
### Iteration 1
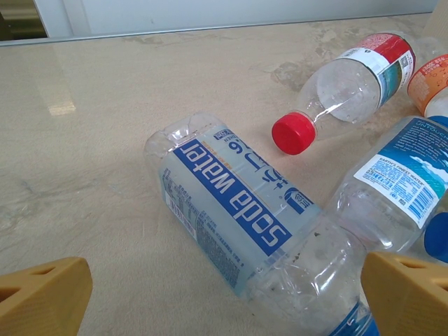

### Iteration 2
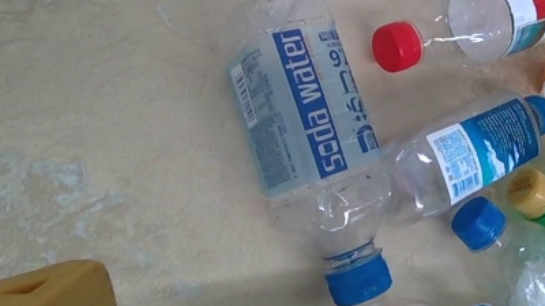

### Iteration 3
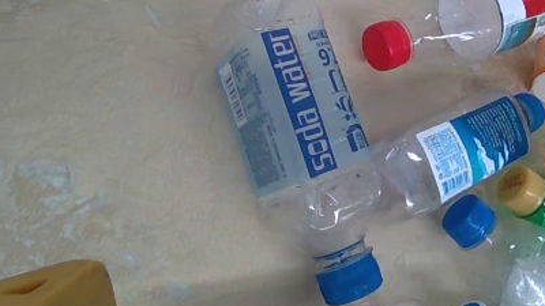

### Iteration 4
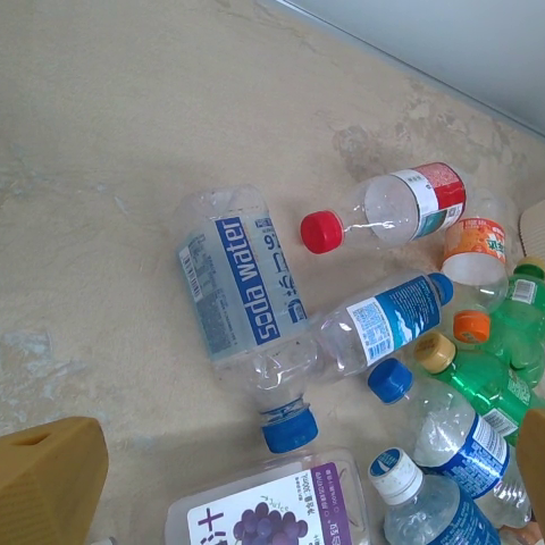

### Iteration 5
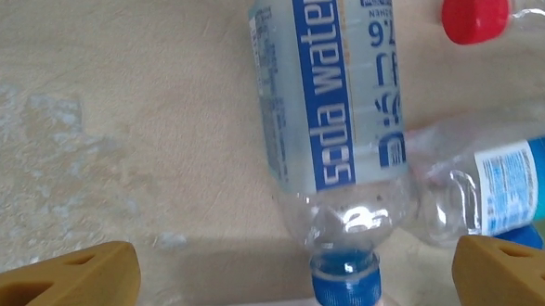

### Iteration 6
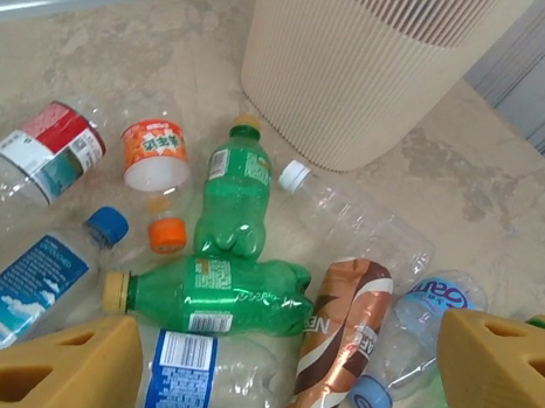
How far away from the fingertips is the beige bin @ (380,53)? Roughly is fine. Roughly 33cm.
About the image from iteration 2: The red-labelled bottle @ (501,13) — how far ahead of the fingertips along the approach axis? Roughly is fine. 28cm in the pointing direction.
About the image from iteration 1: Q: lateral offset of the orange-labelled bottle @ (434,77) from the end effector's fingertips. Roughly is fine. 20cm to the right or so.
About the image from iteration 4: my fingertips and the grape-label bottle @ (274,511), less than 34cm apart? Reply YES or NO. YES
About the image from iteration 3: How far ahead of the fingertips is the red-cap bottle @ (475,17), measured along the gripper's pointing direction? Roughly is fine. About 27cm.
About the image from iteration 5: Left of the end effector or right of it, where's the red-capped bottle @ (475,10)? Hmm, right.
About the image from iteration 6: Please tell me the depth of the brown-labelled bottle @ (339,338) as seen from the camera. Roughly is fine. Roughly 35cm.
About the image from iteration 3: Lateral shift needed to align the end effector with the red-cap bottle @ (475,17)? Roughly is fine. Approximately 8cm to the right.
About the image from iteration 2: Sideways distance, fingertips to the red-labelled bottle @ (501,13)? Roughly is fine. About 10cm to the right, I think.
